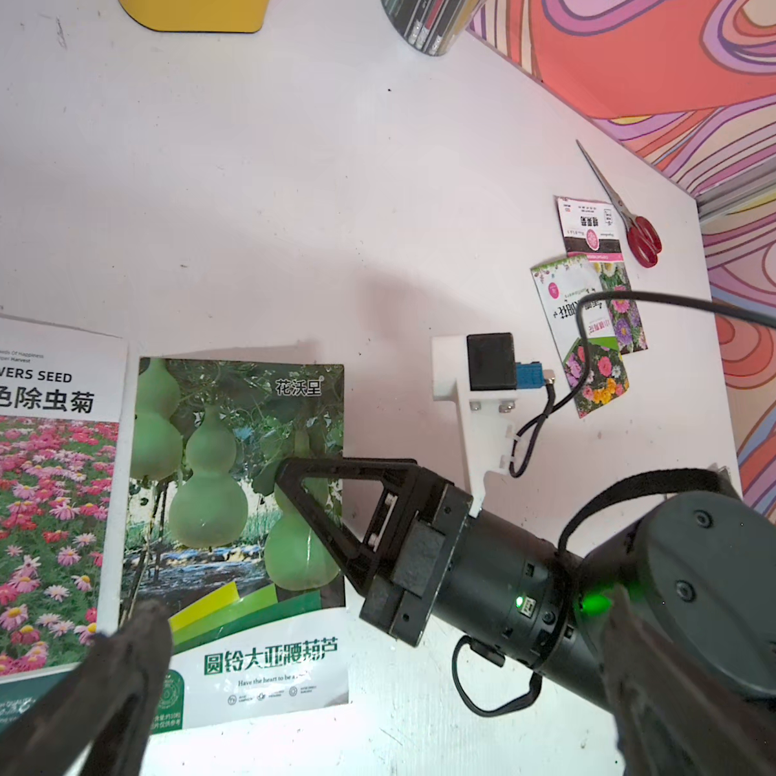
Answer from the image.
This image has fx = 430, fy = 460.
Should a planner that only sees the right half of the picture be able to grasp the gourd-picture seed packet seen at 226,511?

No

Fill the blank with right or left so the sentence is incorrect for the camera view: 'The gripper is not to the ___ of the gourd-picture seed packet seen at 226,511.'

Right

